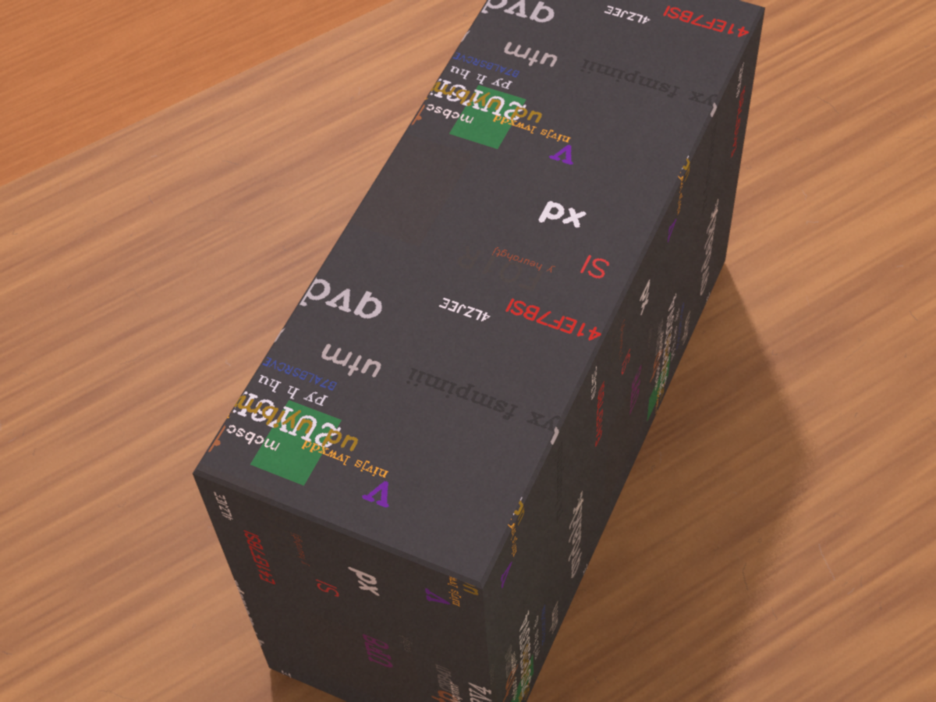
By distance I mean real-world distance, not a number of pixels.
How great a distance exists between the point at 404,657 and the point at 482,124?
116 millimetres

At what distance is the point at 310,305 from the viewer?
1.025ft

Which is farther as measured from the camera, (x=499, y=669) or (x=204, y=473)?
(x=499, y=669)

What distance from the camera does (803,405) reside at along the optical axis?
40.8 centimetres

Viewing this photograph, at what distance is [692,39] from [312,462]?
134mm

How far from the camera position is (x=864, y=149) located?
0.46 meters

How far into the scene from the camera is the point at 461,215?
0.32 m

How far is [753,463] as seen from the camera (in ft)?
1.31

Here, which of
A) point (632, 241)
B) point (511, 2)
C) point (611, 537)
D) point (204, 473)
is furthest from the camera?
point (611, 537)

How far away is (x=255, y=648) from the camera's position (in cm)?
37.7

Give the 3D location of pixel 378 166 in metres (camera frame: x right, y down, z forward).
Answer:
(-0.027, -0.055, 0.461)

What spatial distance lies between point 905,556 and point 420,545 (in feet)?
0.51

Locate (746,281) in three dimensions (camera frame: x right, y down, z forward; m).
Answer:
(0.078, -0.019, 0.431)

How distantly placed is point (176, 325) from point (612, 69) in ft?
0.50

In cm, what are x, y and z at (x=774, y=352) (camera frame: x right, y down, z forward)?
(8.3, 0.0, 41.8)

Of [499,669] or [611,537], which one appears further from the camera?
[611,537]

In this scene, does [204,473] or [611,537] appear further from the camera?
[611,537]

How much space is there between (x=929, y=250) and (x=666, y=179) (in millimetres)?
140

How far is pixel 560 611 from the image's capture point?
36.8cm

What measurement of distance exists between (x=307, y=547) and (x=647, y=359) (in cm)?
10.5

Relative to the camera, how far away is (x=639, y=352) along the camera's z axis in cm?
35.1

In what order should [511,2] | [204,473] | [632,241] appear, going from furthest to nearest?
[511,2] > [632,241] > [204,473]

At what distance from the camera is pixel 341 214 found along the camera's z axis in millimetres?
451
